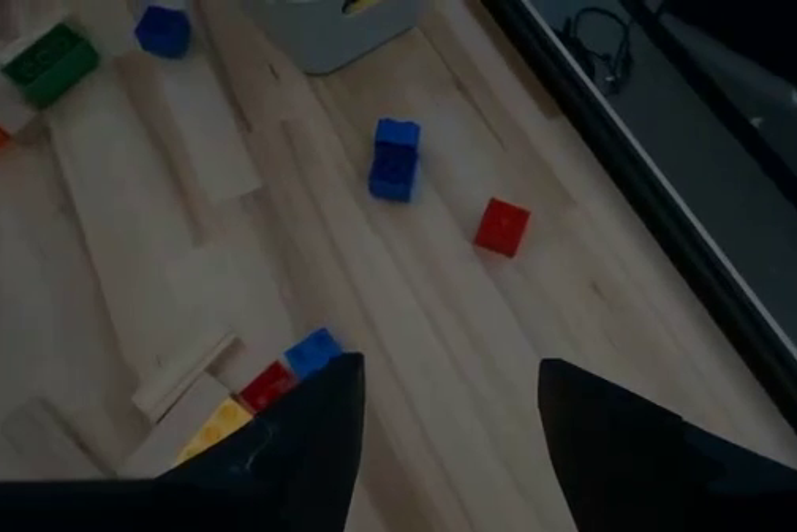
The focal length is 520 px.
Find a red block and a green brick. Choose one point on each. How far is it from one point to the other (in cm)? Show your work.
Red block: pixel (505, 219), depth ~ 37.4 cm
Green brick: pixel (59, 60), depth ~ 41.0 cm
Difference across the image ~ 37.6 cm
Depth difference = 41.0 - 37.4 = 3.6 cm
Total distance = sqrt(difference across the image**2 + depth difference**2) = sqrt(37.6**2 + 3.6**2) = 37.8 cm
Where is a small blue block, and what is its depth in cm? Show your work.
Position in the image: (307, 357)
Opposite edges: (292, 368), (332, 339)
Apparent size = sqrt((332 - 292)**2 + (368 - 339)**2) = 49 px
Actual size ~ 3.1 cm
Depth = focal length * actual size / apparent size = 520 * 3.1 / 49 = 32.9 cm
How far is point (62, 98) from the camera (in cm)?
42.1
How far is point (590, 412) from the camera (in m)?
0.08
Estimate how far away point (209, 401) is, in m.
0.33
